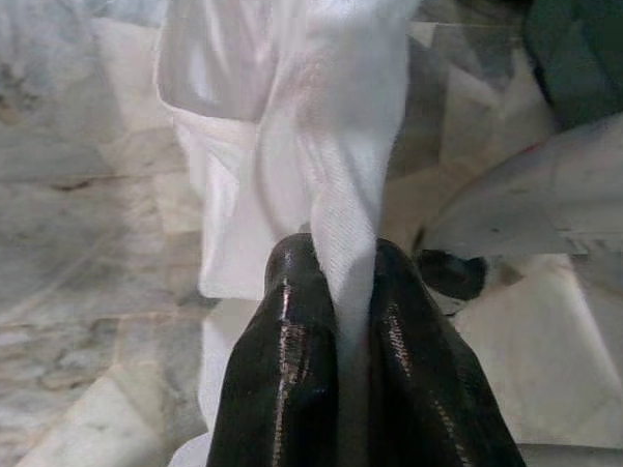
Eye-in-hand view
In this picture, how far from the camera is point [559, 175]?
31.3 cm
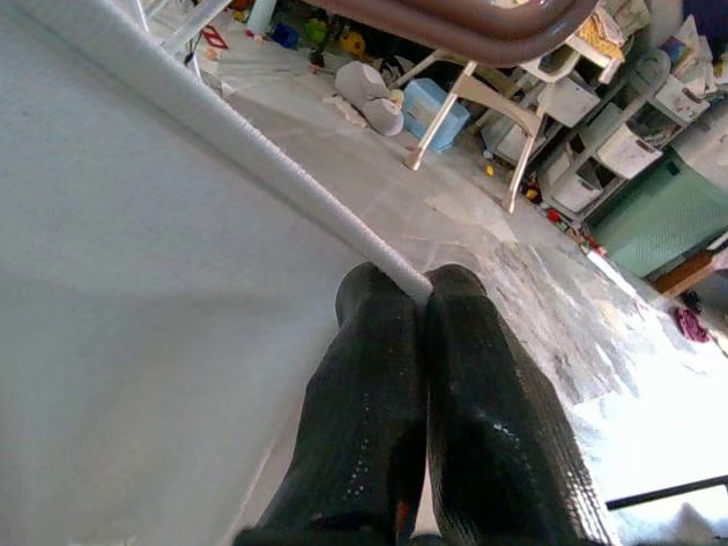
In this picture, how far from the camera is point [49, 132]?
7.4 cm
